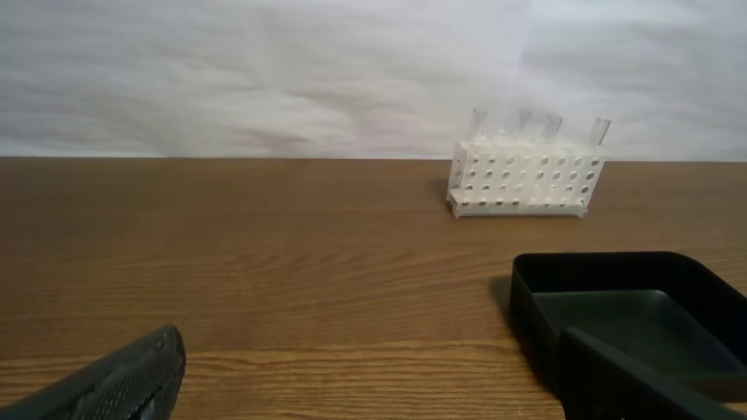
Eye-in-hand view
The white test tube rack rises 3.7 inches from the table.
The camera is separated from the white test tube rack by 18.4 inches.
